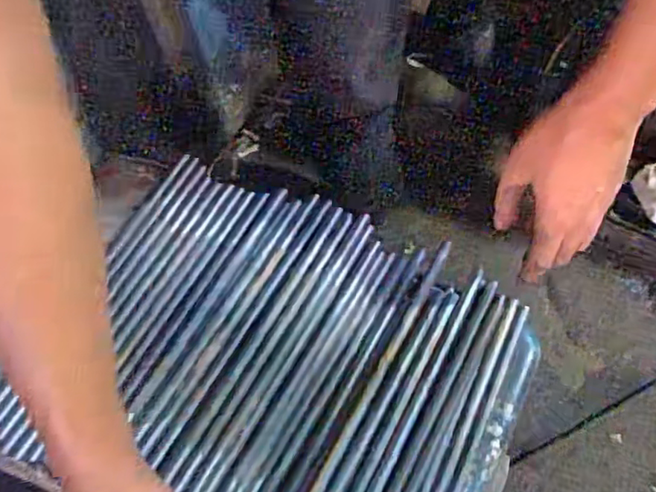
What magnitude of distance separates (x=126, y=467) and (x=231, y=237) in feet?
0.876

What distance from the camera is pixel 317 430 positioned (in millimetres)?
494

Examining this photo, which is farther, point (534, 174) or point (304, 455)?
point (304, 455)

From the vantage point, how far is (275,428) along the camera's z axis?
493 mm

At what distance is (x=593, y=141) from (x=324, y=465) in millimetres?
323

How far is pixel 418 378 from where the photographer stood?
0.493m

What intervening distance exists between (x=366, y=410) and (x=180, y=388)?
158 mm

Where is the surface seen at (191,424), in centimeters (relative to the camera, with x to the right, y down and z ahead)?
(-11.0, 14.5, 48.5)

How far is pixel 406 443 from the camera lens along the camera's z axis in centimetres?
47.1

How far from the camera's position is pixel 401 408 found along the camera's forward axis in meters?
0.484

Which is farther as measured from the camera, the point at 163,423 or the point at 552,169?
the point at 163,423

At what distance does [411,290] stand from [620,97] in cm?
25.8

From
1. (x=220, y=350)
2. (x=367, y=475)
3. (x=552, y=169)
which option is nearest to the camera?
(x=552, y=169)

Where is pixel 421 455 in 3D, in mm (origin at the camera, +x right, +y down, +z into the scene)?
(76, 171, 467)

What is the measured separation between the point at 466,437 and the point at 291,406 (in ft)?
0.493

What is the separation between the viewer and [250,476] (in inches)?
18.91

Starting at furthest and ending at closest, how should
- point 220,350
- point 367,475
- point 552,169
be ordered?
1. point 220,350
2. point 367,475
3. point 552,169

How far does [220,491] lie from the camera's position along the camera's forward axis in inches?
18.46

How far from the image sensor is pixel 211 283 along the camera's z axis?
21.82 inches

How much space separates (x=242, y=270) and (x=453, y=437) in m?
0.240

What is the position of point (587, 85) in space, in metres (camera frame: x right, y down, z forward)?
(0.156, -0.097, 0.346)

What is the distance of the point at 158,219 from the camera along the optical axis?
595 mm

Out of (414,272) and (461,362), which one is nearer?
(461,362)
